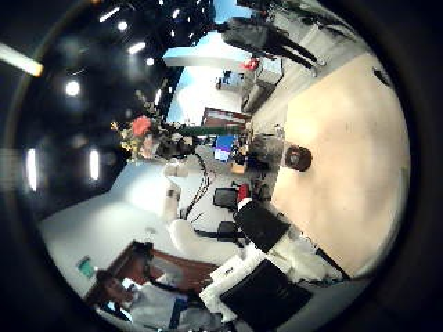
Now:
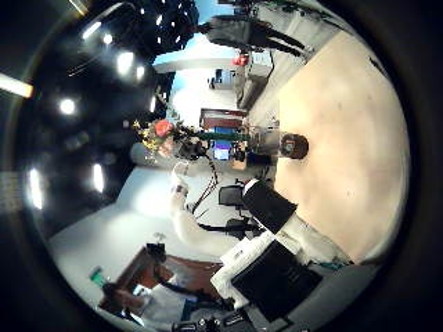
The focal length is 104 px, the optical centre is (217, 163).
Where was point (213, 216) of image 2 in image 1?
[207, 218]
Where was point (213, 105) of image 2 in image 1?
[218, 105]
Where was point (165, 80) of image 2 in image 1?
[172, 75]
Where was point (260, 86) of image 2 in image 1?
[267, 92]
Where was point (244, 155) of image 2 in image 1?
[244, 159]
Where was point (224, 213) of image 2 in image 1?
[218, 215]
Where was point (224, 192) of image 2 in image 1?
[219, 193]
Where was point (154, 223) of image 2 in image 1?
[146, 216]
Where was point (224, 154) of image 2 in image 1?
[224, 155]
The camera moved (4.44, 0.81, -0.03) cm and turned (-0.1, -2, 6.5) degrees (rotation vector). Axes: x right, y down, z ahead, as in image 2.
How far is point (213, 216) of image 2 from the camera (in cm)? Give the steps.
Match in image 1: (207, 218)
Lens distortion: small
With the camera's turn undone = (207, 218) rotated by (0.1, 2, -6.5) degrees = (217, 218)
Disparity in x = 217 - 213 = 4 px, too small to triangulate
Estimated depth ~ 197.8 cm
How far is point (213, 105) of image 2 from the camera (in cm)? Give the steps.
Match in image 1: (218, 105)
Lens distortion: too large to triangulate
Estimated depth ~ 392.9 cm
